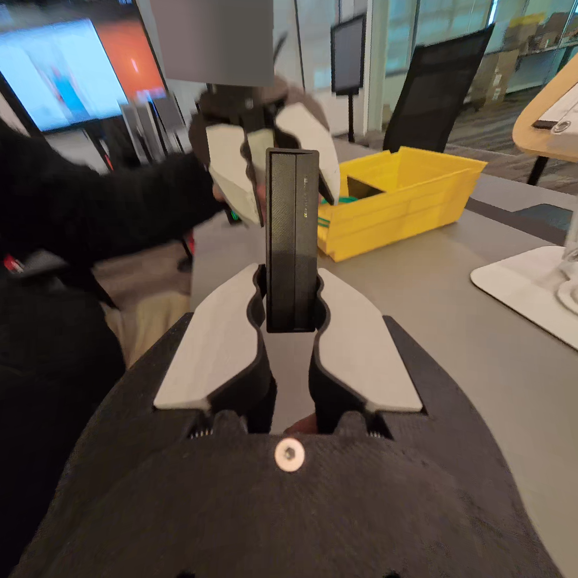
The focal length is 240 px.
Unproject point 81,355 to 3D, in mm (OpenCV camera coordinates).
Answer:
(-219, 70, 256)

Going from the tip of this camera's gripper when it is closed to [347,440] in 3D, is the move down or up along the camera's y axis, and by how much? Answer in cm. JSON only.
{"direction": "down", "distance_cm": 4.2}

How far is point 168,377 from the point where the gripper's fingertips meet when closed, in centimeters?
9.0

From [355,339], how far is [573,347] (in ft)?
1.035

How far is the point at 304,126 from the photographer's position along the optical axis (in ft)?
0.567

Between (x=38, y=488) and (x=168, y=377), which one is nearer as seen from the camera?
(x=168, y=377)

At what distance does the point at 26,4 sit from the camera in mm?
2221

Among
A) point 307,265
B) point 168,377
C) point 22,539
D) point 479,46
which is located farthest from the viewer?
point 479,46

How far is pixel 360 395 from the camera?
6.5 cm

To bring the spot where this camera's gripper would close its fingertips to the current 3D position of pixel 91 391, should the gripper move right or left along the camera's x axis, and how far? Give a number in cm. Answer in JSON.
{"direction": "left", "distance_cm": 20.5}

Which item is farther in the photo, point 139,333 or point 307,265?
point 139,333

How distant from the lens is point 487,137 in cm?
315.2

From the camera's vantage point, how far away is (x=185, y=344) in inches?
3.10

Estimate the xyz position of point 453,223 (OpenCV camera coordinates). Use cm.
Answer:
(31.7, -12.7, 46.8)

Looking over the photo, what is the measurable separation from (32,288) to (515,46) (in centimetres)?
695.4

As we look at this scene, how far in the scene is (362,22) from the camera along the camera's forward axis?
49.68 inches

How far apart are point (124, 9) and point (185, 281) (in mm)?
2877

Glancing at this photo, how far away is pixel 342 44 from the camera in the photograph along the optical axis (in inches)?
54.79

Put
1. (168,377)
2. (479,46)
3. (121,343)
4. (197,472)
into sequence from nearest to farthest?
(197,472) → (168,377) → (121,343) → (479,46)

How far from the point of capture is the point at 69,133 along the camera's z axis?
282.6 centimetres

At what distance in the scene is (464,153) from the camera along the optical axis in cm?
285.5

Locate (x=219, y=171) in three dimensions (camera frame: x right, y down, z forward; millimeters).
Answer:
(-45, -76, 156)

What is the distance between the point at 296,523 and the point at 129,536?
0.089 feet

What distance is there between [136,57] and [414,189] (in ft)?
12.041

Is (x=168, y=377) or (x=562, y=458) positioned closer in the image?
(x=168, y=377)

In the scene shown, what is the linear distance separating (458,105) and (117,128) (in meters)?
2.088

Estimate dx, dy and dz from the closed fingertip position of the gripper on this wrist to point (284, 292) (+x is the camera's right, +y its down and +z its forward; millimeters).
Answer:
(-2, 12, -30)
